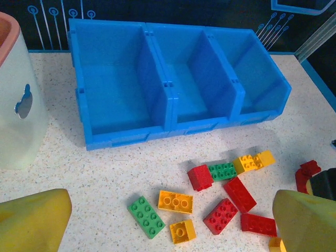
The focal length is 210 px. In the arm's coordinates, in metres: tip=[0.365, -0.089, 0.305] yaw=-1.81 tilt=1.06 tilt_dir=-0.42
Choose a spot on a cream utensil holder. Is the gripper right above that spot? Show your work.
Cream utensil holder: pixel (16, 105)
Where the gripper would land: (117, 236)
Gap right in the image ≈ -0.154 m
Gap up in the image ≈ 0.132 m
Image right, in the arm's axes = (cos(yaw), sin(yaw)) = (cos(-1.81), sin(-1.81)) = (-0.237, -0.972)
Image up, in the arm's axes = (-sin(yaw), cos(yaw)) = (0.972, -0.237)
Move = gap right × image right + gap up × image up = -0.154 × (-0.237, -0.972) + 0.132 × (0.972, -0.237) = (0.165, 0.118) m
Goal = tip + move = (0.365, -0.089) + (0.165, 0.118) = (0.530, 0.029) m
Distance to move = √(0.165² + 0.118²) = 0.203 m
Lined up (within 0.02 m)? 0.203 ≥ 0.02, so no
